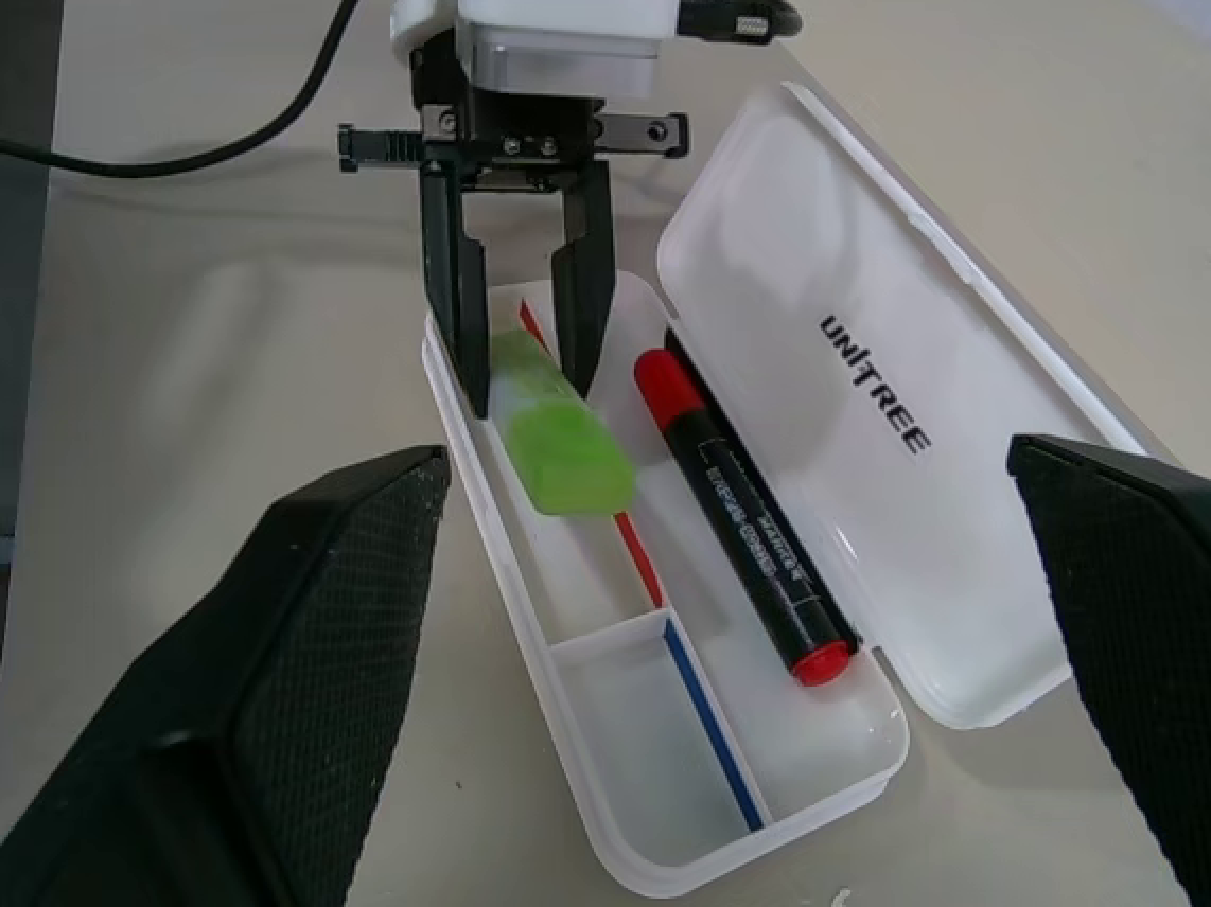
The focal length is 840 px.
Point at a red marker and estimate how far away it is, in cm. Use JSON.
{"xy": [730, 511], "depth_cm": 25.4}
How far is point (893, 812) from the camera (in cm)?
22.1
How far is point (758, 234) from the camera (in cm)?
27.9
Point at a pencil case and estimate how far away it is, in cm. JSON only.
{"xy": [849, 420], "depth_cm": 25.0}
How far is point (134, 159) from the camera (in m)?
0.332
